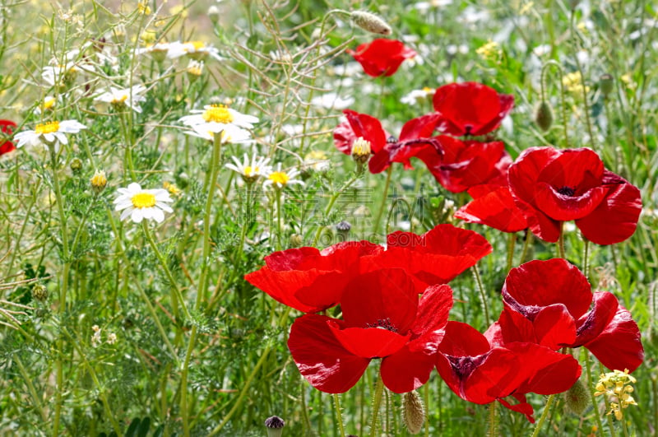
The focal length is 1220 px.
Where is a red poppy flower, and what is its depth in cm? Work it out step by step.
Location: (373, 333)
Edge pixels: (294, 361), (451, 305)
Span in the image = √((451 − 294)² + (361 − 305)²) = 167 px
Actual span ≈ 7.2 cm
Depth = focal length × actual span ÷ span in the image = 1220 × 7.2 ÷ 167 = 52.6 cm
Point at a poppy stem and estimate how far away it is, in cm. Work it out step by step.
Location: (382, 201)
Edge pixels: (374, 233), (391, 166)
Span in the image = √((391 − 374)² + (233 − 166)²) = 69 px
Actual span ≈ 4.1 cm
Depth = focal length × actual span ÷ span in the image = 1220 × 4.1 ÷ 69 = 72.5 cm
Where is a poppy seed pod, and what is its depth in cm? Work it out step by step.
Location: (370, 22)
Edge pixels: (349, 14), (390, 31)
Span in the image = √((390 − 349)² + (31 − 14)²) = 44 px
Actual span ≈ 2.4 cm
Depth = focal length × actual span ÷ span in the image = 1220 × 2.4 ÷ 44 = 66.5 cm
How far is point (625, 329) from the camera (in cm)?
53.4
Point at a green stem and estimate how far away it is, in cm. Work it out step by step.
Location: (207, 219)
Edge pixels: (197, 309), (219, 132)
Span in the image = √((219 − 197)² + (309 − 132)²) = 178 px
Actual span ≈ 9.2 cm
Depth = focal length × actual span ÷ span in the image = 1220 × 9.2 ÷ 178 = 63.1 cm
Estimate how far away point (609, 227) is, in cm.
59.4
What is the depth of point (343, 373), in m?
0.52
